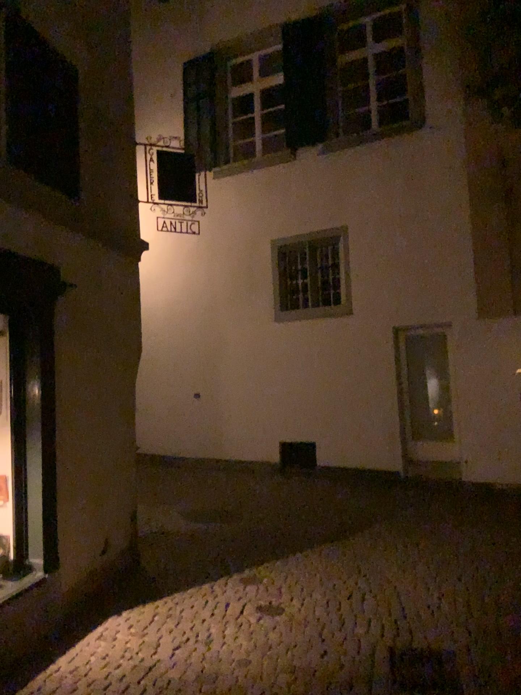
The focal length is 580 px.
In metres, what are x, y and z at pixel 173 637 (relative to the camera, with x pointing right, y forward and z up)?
(-0.55, 3.67, -1.90)

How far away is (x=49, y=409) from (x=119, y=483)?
129 centimetres

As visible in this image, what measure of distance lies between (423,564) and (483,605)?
2.44 ft

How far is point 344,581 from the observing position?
451 cm

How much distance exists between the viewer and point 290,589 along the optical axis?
439 centimetres

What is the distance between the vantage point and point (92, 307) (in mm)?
4586

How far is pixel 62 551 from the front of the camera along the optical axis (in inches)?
154

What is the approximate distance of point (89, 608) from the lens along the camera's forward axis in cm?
409

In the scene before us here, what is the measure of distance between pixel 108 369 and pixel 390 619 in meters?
2.86

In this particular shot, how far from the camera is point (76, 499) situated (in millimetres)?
4188

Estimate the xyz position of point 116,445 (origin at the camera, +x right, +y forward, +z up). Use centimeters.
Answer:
(-121, 489, -89)

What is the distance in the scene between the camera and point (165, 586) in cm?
452

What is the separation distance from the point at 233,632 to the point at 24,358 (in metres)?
2.25

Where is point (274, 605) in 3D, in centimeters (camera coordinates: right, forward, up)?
(11, 412, -190)

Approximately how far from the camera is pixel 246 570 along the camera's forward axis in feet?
15.7

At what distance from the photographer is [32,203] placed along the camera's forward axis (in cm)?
383
